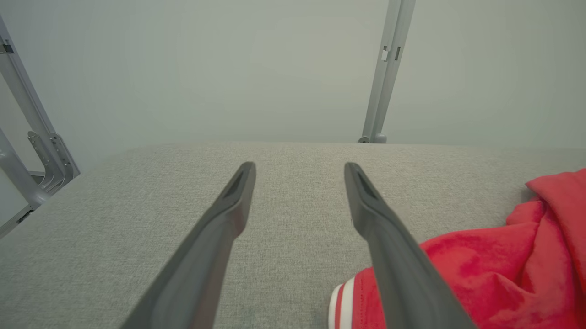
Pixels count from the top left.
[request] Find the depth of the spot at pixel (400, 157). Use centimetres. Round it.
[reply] 35 cm
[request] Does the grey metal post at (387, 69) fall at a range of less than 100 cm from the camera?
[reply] Yes
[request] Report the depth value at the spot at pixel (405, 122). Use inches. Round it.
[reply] 28 in
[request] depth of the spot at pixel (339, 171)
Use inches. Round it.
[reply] 12 in
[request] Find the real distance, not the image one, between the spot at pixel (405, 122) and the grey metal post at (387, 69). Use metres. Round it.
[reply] 0.19 m
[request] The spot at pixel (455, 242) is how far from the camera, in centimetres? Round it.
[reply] 18 cm
